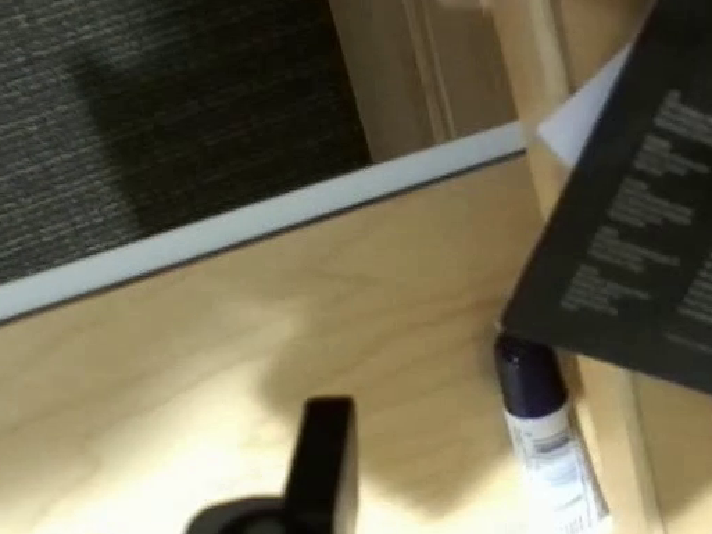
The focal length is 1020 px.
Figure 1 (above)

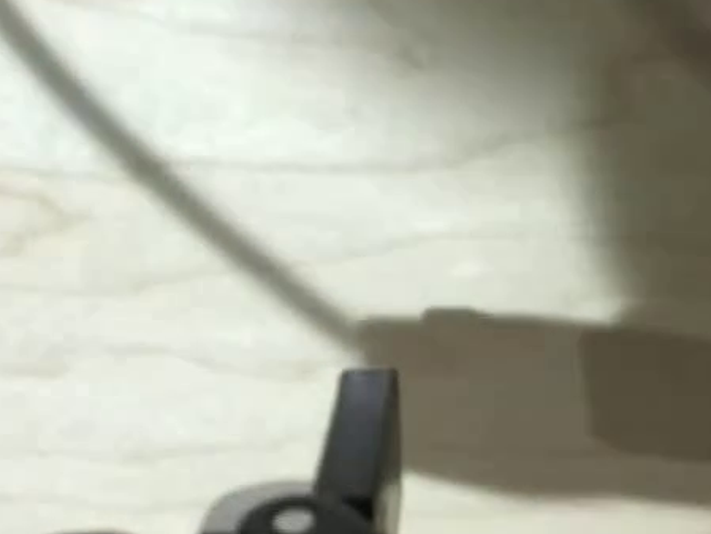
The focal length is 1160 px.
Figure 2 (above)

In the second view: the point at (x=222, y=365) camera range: 19 centimeters
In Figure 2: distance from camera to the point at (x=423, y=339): 19 centimeters
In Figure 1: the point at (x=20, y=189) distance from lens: 95 centimeters
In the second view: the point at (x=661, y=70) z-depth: 16 centimeters
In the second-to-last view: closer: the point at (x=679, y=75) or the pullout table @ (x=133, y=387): The point at (x=679, y=75)
